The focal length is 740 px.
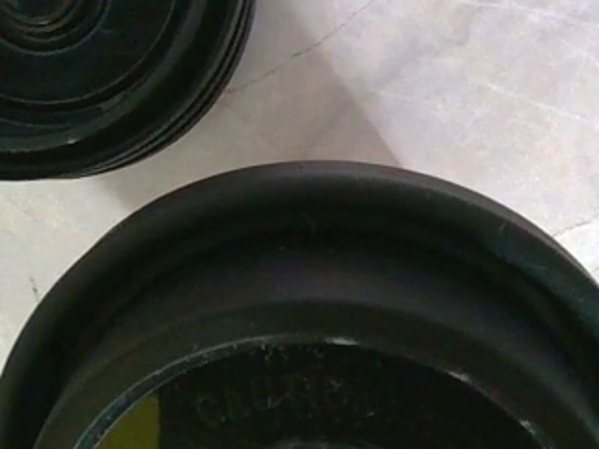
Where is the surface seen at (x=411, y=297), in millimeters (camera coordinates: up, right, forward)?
(-7, 11, 73)

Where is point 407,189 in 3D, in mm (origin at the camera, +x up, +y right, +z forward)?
(4, 12, 83)

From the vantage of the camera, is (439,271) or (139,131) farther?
(139,131)

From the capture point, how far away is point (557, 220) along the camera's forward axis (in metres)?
0.191

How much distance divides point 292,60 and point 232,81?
16 millimetres

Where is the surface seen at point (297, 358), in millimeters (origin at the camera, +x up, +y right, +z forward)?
(-14, 0, 74)

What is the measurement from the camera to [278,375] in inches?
2.93

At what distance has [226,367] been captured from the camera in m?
0.074

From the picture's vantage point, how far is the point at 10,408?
89 mm

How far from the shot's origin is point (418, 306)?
71 millimetres

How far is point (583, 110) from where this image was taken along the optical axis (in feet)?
0.605

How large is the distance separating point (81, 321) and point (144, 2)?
88 mm

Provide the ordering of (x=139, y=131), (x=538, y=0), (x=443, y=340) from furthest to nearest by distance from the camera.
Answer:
(x=538, y=0) > (x=139, y=131) > (x=443, y=340)

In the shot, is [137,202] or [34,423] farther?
[137,202]

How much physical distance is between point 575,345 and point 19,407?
0.224 ft

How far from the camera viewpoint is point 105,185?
19.6 centimetres

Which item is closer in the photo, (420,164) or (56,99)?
(56,99)

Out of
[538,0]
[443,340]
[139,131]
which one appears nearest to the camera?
[443,340]

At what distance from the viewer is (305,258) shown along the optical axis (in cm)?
7.8

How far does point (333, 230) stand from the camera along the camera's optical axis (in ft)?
0.276

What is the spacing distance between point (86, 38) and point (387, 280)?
10.7 cm

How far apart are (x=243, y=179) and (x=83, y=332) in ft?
0.089

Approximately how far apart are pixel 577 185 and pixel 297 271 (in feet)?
0.442
